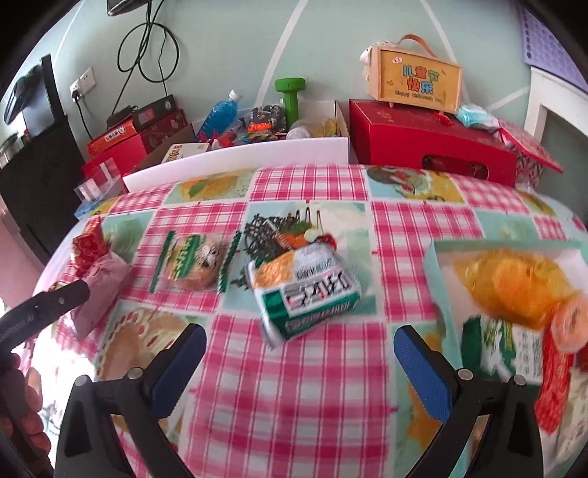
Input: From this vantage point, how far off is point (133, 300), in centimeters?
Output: 17.5 cm.
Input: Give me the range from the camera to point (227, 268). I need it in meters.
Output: 0.185 m.
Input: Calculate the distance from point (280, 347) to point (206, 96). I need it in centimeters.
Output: 63.9 cm.
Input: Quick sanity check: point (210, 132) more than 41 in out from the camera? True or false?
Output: False.
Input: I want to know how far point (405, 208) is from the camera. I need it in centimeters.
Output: 20.4 cm.
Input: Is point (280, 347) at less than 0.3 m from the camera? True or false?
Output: True.
